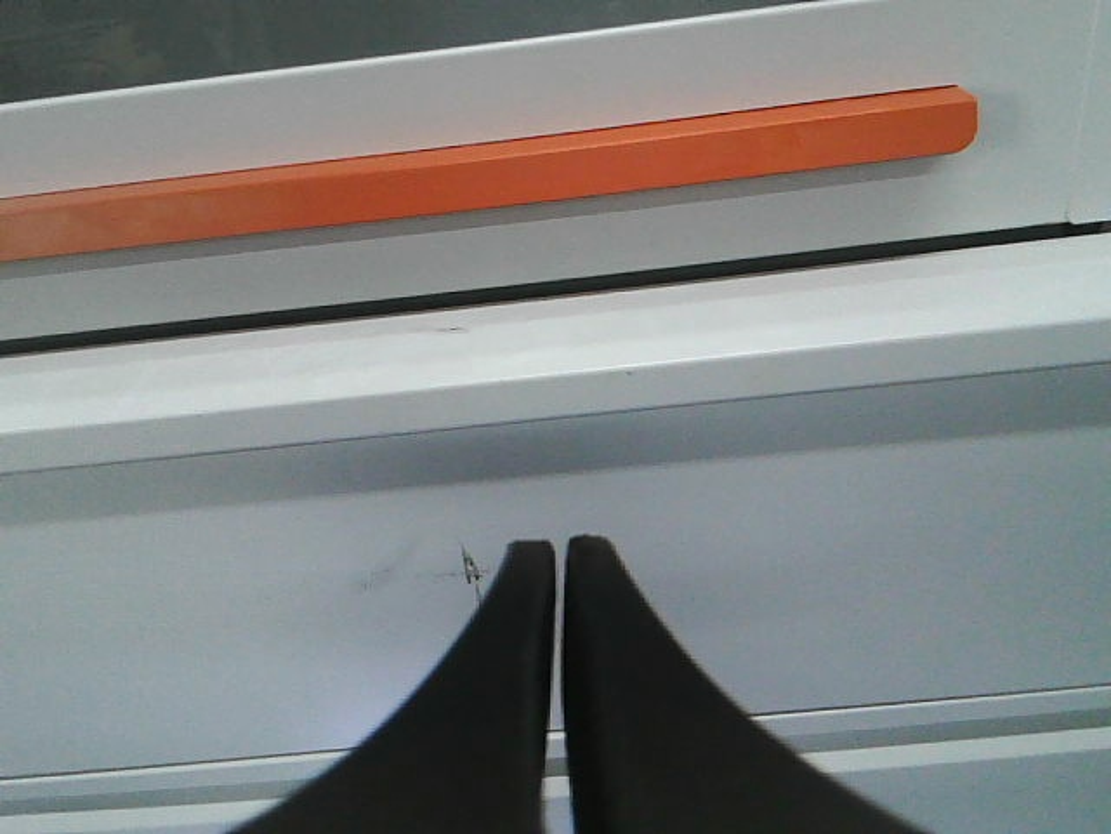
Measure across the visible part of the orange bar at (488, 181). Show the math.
Real size: about 2.7 cm
Edges: (484, 143), (491, 207)
Apparent size = sqrt((491 - 484)^2 + (207 - 143)^2) = 64 px
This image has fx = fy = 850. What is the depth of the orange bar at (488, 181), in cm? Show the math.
Depth = focal length * real size / apparent size = 850 * 2.7 / 64 = 35.9 cm
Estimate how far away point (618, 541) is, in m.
0.38
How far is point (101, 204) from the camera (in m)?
0.35
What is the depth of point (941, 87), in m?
0.35
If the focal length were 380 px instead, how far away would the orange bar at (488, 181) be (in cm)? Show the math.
Depth = focal length * real size / apparent size = 380 * 2.7 / 64 = 16.0 cm
